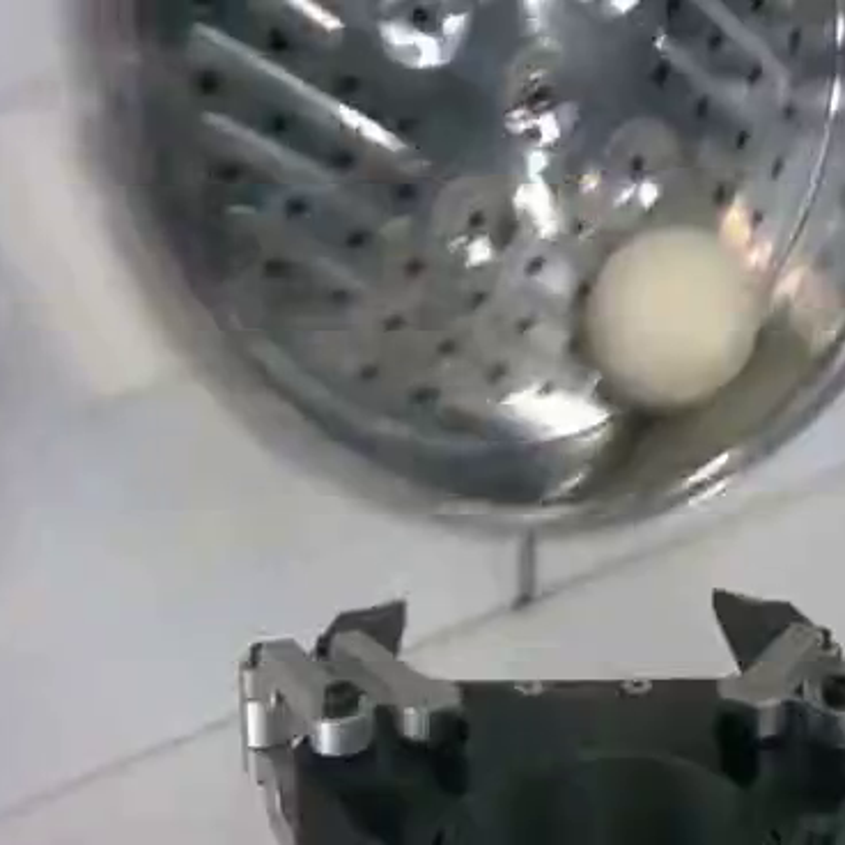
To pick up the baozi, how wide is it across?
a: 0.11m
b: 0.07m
b: 0.07m
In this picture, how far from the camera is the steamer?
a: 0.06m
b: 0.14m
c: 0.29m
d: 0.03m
c: 0.29m
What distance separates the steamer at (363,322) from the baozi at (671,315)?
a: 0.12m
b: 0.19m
a: 0.12m
